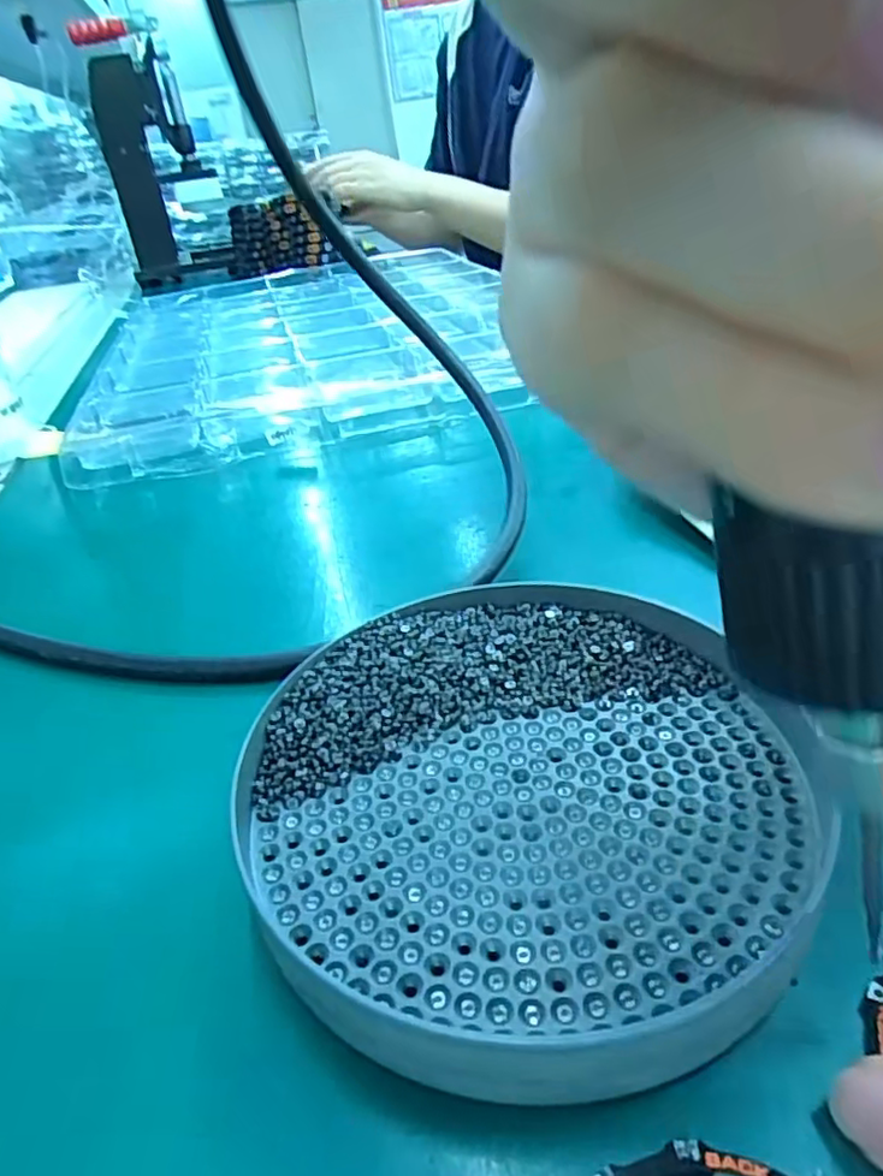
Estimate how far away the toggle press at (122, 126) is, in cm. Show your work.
Opposite edges: (113, 15), (187, 280)
Physical size ≈ 31.5 cm
Apparent size = √((187 - 113)² + (280 - 15)²) = 275 px
Focal length ≈ 720 px
Distance = focal length × physical size / apparent size = 720 × 31.5 / 275 = 82.5 cm
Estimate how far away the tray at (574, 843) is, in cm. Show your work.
Opposite edges: (231, 828), (841, 828)
Physical size ≈ 12.6 cm
Apparent size = 841 - 231 = 610 px
Distance = focal length × physical size / apparent size = 720 × 12.6 / 610 = 14.9 cm
